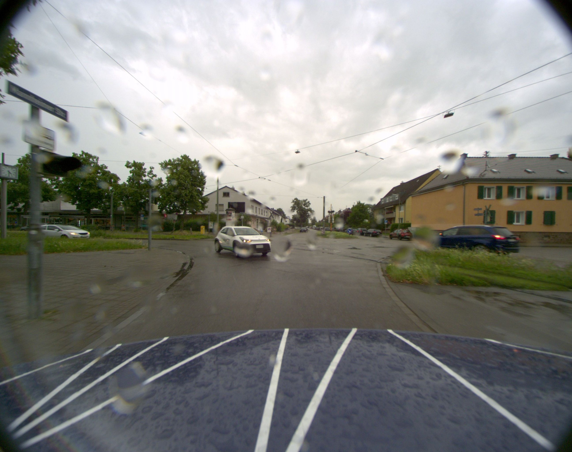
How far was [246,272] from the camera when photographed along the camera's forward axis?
7.28m

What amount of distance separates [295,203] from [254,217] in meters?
35.1

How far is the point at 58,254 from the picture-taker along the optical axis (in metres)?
9.89

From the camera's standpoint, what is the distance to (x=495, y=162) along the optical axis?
2534 centimetres

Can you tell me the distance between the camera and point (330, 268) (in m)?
7.64

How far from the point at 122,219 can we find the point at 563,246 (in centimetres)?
6267

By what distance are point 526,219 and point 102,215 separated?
214ft

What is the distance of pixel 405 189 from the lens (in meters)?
47.1

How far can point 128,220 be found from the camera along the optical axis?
42596mm

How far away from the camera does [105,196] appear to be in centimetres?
3414

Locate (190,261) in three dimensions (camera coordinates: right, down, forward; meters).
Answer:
(-4.56, 1.58, 9.50)

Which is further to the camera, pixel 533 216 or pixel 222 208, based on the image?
pixel 222 208

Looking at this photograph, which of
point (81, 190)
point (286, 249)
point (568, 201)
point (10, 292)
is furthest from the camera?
point (81, 190)

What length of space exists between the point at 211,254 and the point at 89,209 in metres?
37.3

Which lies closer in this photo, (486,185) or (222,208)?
(486,185)

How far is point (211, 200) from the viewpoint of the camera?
41.8 metres

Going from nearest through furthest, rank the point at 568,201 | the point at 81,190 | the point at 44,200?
the point at 568,201 < the point at 81,190 < the point at 44,200

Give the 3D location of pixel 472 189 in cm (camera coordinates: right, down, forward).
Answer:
(2012, -425, 2177)

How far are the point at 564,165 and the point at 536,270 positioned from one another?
3292 centimetres

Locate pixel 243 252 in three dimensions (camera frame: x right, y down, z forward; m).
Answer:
(-2.02, 1.12, 9.27)

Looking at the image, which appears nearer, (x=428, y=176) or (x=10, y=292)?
(x=10, y=292)

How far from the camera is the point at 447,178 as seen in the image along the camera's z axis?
85.6ft

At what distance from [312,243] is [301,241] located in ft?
6.56
